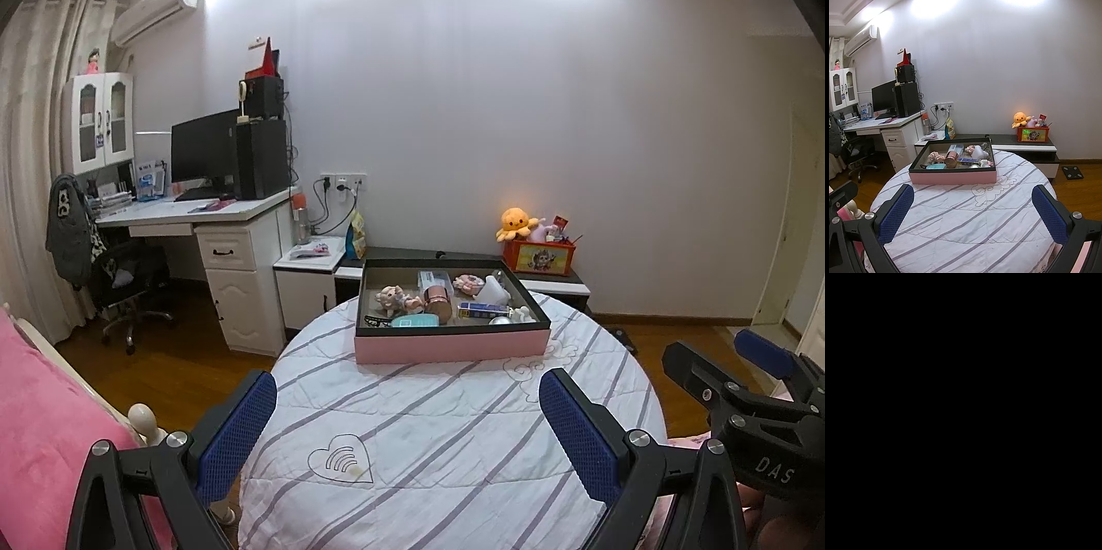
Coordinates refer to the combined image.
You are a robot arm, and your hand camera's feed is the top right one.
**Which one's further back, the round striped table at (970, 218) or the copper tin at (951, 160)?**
the copper tin

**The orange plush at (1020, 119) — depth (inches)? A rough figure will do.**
approx. 53 inches

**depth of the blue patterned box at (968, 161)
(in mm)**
approx. 473 millimeters

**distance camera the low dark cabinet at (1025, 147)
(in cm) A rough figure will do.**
approx. 127 centimeters

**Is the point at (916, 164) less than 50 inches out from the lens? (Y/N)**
Y

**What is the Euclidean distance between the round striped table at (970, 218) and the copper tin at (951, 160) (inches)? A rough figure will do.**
approx. 9 inches

